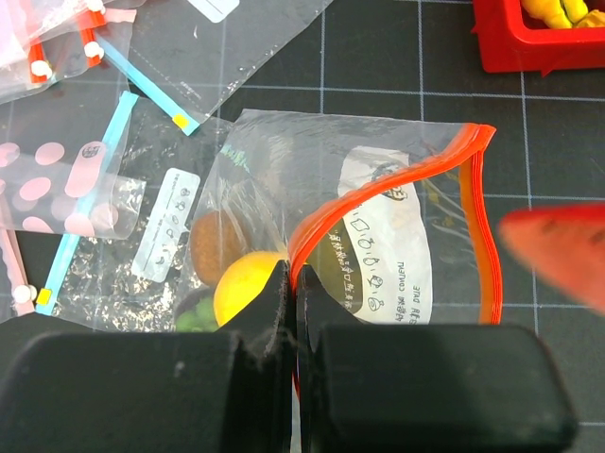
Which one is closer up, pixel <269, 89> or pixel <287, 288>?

Pixel <287, 288>

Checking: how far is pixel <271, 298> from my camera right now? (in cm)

Approx. 10.7 cm

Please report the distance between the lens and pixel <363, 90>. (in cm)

Approx. 38.1 cm

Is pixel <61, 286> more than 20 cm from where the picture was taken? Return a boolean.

True

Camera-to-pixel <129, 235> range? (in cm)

Approx. 35.2 cm

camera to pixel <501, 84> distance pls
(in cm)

Approx. 38.7 cm

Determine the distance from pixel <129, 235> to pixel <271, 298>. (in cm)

Approx. 29.1 cm

